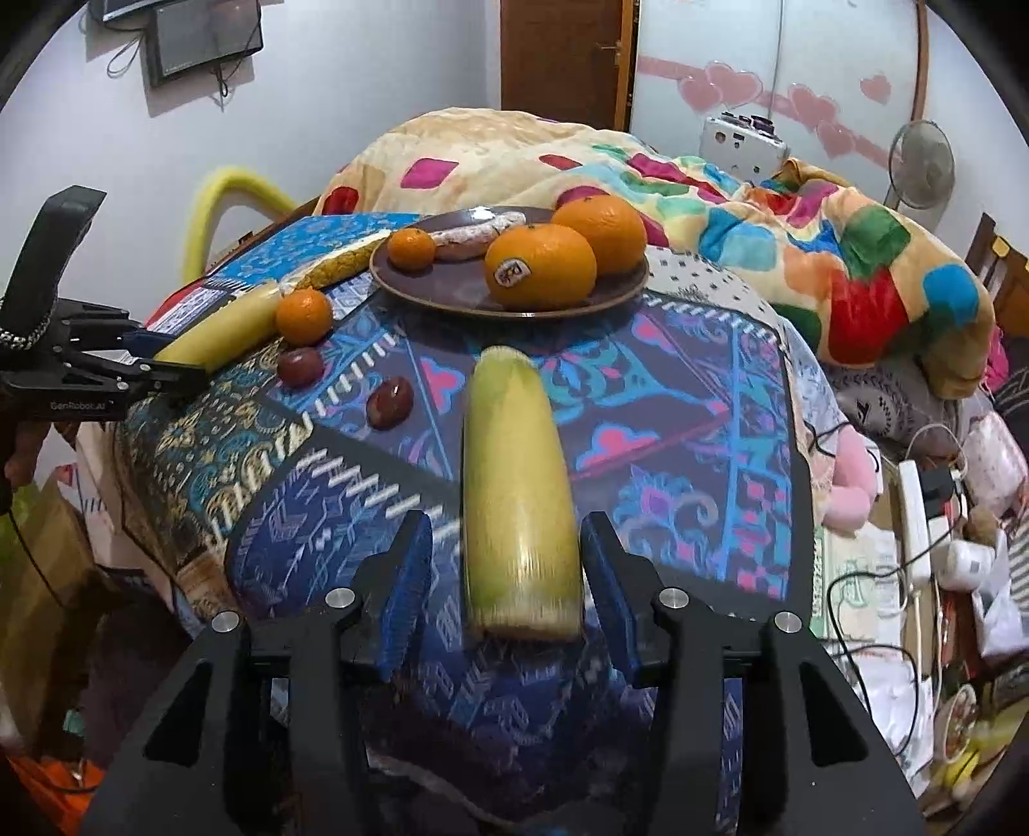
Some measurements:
the dark red round fruit at (387, 408) vs the plate nearer camera: dark red round fruit
the thick yellowish cut stalk at (523, 573)_width (millimeters): 34
object width the dark red round fruit at (387, 408) (millimeters): 26
measured depth of the thick yellowish cut stalk at (523, 573) (millimeters): 103
